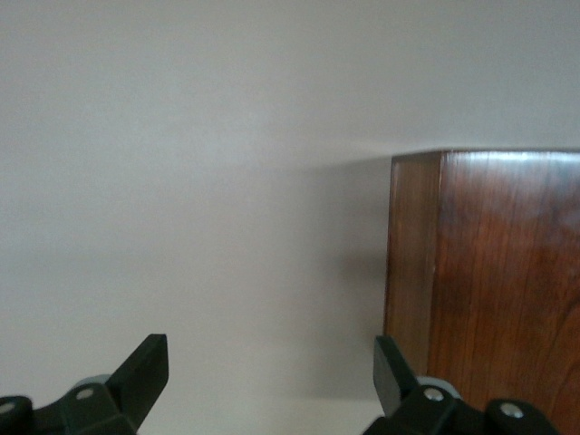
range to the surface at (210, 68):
52.9cm
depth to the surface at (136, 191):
56.5cm
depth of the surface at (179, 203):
56.4cm
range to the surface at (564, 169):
31.7cm
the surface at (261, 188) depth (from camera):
55.2cm
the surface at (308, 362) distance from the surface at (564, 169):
45.2cm
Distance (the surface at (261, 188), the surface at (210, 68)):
19.6cm
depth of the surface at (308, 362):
59.1cm
